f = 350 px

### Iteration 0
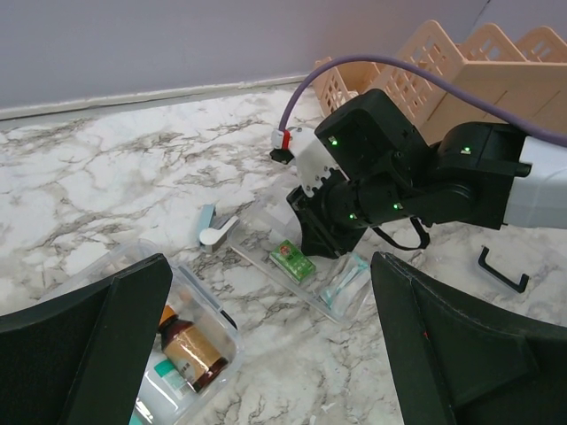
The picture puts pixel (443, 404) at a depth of 85 millimetres.
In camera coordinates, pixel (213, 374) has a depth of 365 millimetres.
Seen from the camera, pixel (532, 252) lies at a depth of 583 millimetres.
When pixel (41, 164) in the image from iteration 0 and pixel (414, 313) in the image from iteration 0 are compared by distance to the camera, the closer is pixel (414, 313) in the image from iteration 0.
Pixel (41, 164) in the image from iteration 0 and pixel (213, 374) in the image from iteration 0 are 394 millimetres apart.

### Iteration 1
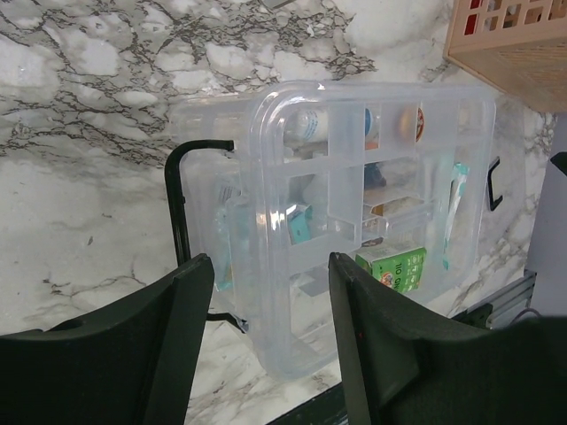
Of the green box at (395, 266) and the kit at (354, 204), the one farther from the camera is the green box.
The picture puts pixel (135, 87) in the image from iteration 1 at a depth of 227 millimetres.
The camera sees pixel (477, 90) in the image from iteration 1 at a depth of 240 millimetres.
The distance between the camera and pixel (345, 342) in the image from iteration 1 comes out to 114 millimetres.
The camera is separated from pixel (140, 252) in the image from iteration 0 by 459 millimetres.
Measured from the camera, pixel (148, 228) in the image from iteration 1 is 253 millimetres away.
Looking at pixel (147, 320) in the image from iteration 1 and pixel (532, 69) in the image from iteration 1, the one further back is pixel (532, 69) in the image from iteration 1.
